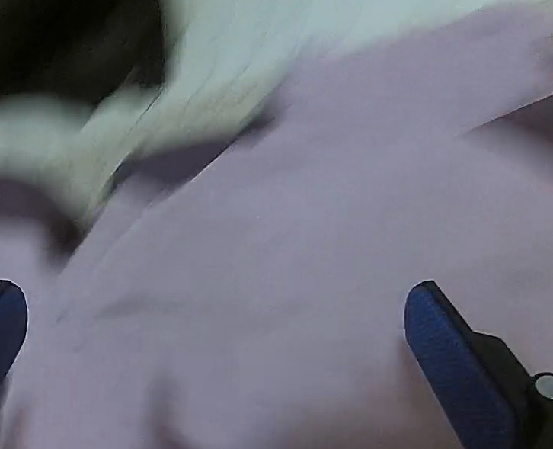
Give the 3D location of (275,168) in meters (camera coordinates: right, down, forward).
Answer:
(-0.001, -0.035, 0.294)

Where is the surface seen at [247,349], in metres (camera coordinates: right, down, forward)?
(-0.012, 0.060, 0.220)

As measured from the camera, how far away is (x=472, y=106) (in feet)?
0.826

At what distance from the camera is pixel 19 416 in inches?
9.32

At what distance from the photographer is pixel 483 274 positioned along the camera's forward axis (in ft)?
0.613

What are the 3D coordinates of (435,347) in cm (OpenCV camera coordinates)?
(3.9, 3.1, 10.8)

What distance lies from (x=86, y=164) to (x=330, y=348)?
37.7 cm

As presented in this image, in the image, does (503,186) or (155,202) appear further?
(155,202)

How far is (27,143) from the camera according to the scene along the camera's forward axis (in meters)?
0.495

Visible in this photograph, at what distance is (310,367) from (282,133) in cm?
16.2

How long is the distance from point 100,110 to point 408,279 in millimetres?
467

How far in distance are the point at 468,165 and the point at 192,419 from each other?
0.183 meters

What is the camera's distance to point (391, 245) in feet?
0.731

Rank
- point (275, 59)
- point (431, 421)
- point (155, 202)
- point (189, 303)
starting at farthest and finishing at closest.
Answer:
point (275, 59), point (155, 202), point (189, 303), point (431, 421)

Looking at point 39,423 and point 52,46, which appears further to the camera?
point 52,46

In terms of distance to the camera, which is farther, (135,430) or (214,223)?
(214,223)

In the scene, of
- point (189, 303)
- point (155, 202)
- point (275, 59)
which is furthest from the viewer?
point (275, 59)

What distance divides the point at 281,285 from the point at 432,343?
0.132 meters

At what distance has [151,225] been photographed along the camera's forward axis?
0.294 meters

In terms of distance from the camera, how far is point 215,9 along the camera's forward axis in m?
0.559

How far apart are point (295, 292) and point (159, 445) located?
10.0 centimetres

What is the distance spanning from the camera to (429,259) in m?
0.206

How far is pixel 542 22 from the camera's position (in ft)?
0.854
